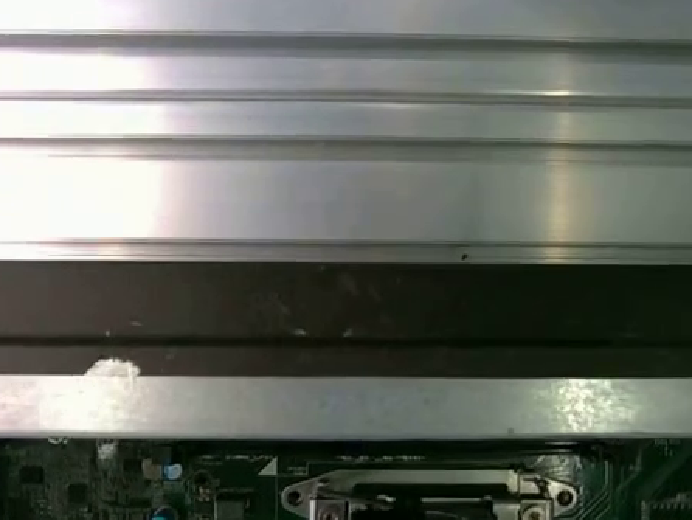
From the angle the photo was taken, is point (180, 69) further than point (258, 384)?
Yes

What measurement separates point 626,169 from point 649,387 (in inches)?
7.70

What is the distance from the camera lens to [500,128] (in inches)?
9.33

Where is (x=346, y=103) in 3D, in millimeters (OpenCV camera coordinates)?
(0, -59, 235)

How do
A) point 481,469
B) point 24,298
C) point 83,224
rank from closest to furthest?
1. point 24,298
2. point 481,469
3. point 83,224

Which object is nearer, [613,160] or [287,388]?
[287,388]

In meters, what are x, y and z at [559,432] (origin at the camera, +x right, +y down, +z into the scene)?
(0.023, 0.018, 0.064)

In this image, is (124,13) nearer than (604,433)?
No

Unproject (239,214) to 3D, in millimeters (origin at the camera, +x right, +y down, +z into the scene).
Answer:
(-40, -17, 235)

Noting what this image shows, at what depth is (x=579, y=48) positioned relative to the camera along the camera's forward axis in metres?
0.24

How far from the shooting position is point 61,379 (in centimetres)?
6.3

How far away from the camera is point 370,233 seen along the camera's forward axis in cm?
23.7

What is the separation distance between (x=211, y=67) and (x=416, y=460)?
0.16m

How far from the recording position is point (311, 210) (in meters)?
0.24

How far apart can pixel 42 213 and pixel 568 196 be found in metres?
0.20

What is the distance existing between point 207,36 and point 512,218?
0.13 metres

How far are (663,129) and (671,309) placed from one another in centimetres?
20.2

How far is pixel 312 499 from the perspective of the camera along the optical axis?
20.6 centimetres

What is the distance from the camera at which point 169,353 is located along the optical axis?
0.06 meters

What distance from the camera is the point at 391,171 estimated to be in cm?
23.9

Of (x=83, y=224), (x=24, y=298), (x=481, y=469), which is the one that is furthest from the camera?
(x=83, y=224)

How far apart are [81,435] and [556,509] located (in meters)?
0.19

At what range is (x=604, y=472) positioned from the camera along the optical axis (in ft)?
0.70
